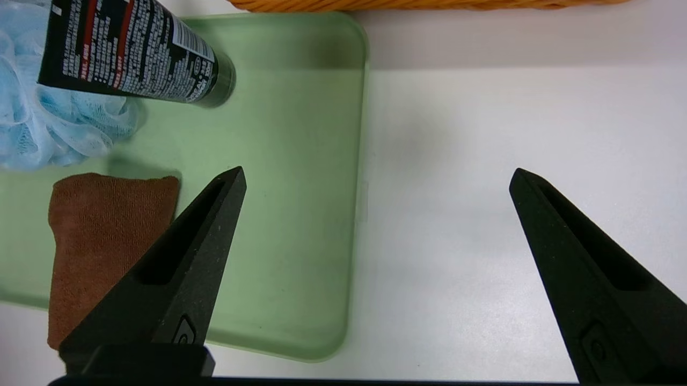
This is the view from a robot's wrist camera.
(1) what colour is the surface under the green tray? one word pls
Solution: White
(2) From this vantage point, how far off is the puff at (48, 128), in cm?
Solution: 24.7 centimeters
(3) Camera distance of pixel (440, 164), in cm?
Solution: 26.0 centimeters
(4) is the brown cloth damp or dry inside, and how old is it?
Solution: I can't tell the cloth's age or whether it's damp inside from a photo.
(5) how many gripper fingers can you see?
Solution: Two gripper fingers.
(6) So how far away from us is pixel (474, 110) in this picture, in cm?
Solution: 25.6 centimeters
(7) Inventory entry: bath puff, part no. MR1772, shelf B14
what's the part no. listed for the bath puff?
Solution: The part number listed for the bath puff is MR1772.
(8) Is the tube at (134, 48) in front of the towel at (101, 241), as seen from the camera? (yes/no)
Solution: Yes
